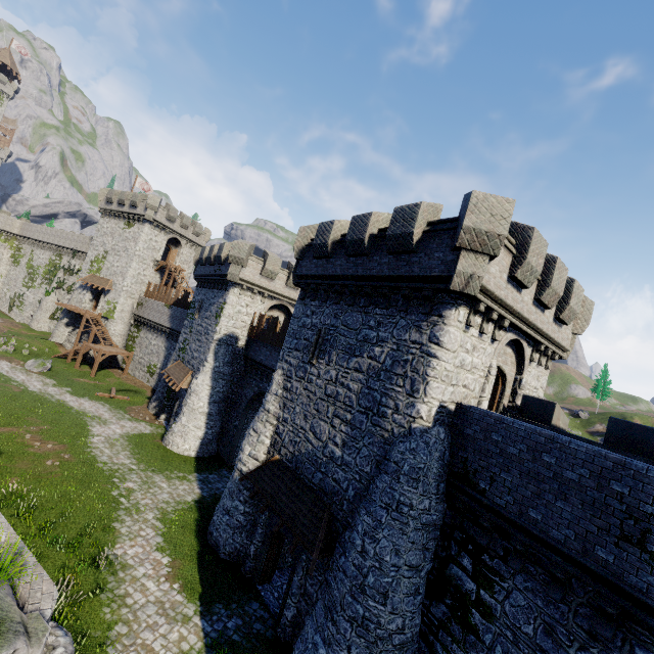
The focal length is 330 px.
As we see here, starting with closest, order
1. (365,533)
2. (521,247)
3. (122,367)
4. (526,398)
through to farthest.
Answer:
(365,533)
(521,247)
(526,398)
(122,367)

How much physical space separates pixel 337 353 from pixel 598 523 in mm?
9723

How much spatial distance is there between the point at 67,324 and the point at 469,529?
178 ft

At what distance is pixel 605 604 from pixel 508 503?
8.31 feet

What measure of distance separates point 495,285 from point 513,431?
475 centimetres

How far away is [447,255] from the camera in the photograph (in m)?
11.0

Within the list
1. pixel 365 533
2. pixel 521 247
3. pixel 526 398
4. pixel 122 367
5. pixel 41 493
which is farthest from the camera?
pixel 122 367

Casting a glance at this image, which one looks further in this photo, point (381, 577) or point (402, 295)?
point (402, 295)

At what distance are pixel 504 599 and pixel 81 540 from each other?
16382mm

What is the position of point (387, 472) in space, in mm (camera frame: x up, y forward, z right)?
(-4815, 10812, 2010)

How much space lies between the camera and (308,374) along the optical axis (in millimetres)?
15789

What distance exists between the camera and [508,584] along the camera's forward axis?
9.06 meters

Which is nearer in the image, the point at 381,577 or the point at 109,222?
the point at 381,577

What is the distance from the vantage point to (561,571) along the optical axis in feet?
25.9

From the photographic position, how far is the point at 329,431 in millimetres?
13648

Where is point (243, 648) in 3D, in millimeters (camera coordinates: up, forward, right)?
(-11110, 11305, -2879)

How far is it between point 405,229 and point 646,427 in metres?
10.1

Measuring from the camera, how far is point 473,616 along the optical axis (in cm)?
957

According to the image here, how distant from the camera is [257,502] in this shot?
16.1 metres

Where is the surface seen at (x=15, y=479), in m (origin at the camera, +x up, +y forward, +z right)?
(-7.53, 16.12, -15.34)

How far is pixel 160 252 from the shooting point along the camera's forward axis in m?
46.2

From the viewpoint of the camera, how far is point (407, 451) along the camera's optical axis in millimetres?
10570

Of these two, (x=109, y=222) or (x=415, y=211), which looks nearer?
(x=415, y=211)
